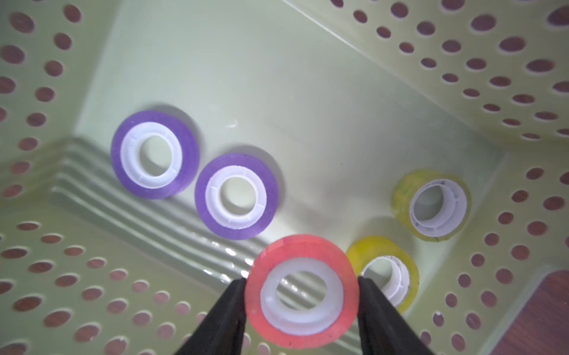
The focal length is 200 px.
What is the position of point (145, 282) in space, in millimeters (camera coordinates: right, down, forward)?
(-96, 62, 128)

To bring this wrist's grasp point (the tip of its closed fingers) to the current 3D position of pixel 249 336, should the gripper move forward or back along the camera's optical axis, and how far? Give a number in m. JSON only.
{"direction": "forward", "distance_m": 0.037}

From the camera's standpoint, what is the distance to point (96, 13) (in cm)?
11.5

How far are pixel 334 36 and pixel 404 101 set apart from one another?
0.062 m

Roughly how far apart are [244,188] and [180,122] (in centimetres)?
5.8

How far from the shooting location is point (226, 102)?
0.437 ft

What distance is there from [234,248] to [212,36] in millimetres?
135

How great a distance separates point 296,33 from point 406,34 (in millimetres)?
65

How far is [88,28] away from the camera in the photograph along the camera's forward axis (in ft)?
0.379

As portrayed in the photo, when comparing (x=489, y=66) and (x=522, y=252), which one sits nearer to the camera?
(x=489, y=66)

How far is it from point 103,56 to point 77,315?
0.453 ft

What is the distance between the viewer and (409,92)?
133 millimetres

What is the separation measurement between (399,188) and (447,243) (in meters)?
0.057

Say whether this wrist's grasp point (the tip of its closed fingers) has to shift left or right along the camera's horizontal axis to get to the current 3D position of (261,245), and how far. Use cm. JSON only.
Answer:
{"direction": "left", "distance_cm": 2.9}

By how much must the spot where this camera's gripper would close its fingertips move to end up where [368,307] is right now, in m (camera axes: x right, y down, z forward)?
(0.024, -0.004, -0.016)

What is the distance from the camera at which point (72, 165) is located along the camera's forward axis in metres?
0.133

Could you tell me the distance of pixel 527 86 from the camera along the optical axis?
9.3 cm

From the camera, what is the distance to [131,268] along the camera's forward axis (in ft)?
0.431

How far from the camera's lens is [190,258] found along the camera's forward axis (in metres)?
0.145

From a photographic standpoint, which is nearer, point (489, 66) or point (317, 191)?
point (489, 66)

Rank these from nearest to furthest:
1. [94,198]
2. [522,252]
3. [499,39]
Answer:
[499,39]
[522,252]
[94,198]

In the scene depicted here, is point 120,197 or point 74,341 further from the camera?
point 120,197

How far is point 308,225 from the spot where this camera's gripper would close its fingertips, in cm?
5.5

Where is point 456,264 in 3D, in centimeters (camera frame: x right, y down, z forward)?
(11.7, 5.8, 14.3)

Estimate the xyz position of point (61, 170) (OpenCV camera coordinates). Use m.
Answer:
(-0.154, -0.005, 0.131)

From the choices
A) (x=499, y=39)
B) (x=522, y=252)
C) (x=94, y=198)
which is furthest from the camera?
(x=94, y=198)

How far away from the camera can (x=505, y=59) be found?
0.088 metres
